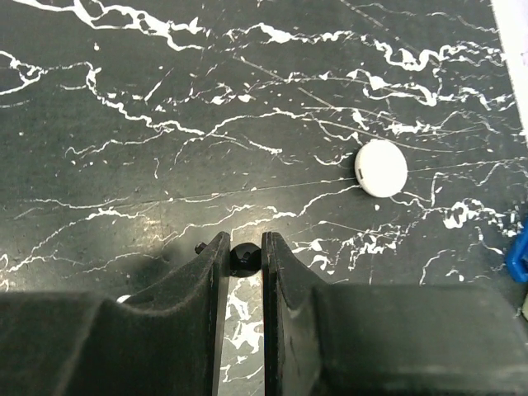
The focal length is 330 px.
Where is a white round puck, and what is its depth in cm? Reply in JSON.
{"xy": [380, 165], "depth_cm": 26.8}
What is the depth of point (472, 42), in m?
0.399
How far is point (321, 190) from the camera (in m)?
0.262
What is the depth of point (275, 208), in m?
0.241
